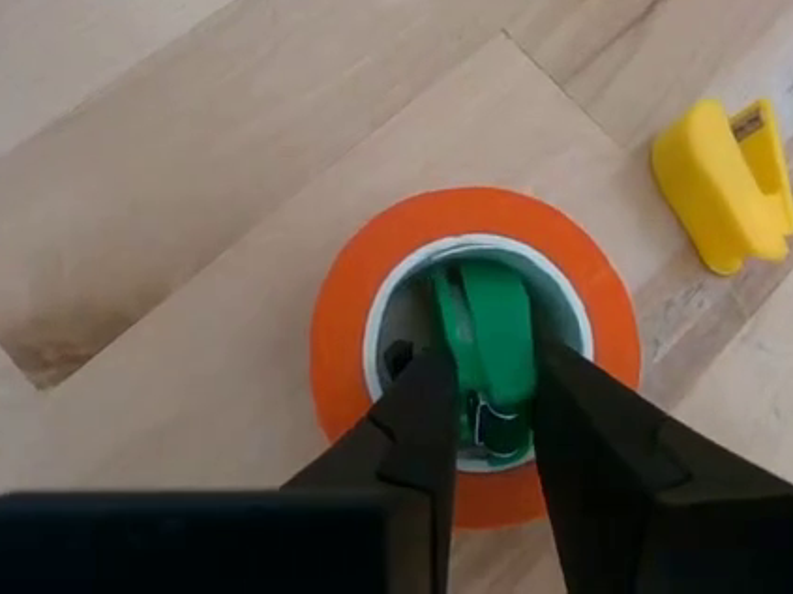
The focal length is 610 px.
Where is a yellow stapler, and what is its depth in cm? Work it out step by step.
Position in the image: (718, 162)
Edge pixels: (703, 100), (743, 262)
Size in the image = √((743 - 703)² + (262 - 100)²) = 167 px
True size ≈ 3.8 cm
Depth = focal length × true size / size in the image = 610 × 3.8 / 167 = 13.9 cm
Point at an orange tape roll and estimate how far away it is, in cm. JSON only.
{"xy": [477, 222], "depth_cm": 11.2}
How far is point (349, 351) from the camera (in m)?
0.104
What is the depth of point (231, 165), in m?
0.133
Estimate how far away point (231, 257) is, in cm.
12.9
